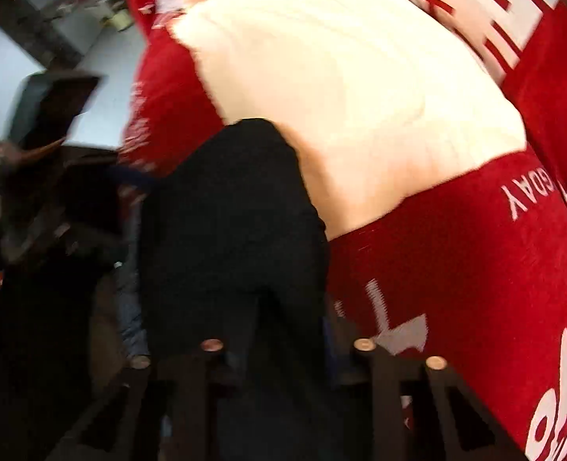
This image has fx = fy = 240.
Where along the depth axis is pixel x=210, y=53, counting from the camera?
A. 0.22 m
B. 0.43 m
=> A
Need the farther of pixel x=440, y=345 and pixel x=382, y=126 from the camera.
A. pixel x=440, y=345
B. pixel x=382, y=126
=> B
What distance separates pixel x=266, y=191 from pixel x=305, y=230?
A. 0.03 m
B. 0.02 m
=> A
